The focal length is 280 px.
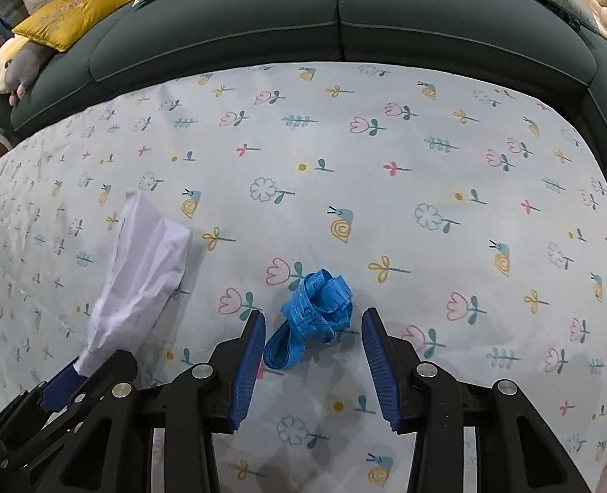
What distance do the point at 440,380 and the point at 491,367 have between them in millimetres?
80

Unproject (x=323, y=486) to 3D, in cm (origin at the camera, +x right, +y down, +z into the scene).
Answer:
(0.9, 12.6, 10.7)

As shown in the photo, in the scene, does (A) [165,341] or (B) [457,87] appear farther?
(B) [457,87]

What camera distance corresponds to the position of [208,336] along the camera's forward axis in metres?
0.14

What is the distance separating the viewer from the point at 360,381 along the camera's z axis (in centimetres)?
12.5

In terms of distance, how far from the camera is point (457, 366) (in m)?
0.12

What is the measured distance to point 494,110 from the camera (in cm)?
16.7

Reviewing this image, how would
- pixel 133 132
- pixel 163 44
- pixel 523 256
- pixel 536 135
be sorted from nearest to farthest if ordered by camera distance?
pixel 523 256, pixel 536 135, pixel 133 132, pixel 163 44

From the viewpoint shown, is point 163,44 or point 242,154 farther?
point 163,44

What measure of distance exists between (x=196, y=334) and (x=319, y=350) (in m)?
0.07

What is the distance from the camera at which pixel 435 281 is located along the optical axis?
13.5 centimetres

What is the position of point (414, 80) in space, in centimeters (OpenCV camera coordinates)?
(8.8, -13.5, 18.4)

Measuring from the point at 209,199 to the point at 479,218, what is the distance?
16.7 centimetres

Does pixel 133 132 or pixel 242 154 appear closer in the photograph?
pixel 242 154

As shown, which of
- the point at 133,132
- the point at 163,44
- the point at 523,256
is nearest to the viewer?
the point at 523,256

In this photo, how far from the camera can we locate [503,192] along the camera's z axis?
14.5 centimetres

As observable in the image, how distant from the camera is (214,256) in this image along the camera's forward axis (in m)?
0.16

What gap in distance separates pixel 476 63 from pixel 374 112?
0.55 metres

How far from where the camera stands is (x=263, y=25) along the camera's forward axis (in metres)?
0.45

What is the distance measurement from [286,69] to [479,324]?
233mm

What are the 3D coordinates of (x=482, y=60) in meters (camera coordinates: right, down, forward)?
(0.405, -0.429, 0.435)

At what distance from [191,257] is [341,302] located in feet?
0.31

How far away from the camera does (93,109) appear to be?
0.24 metres
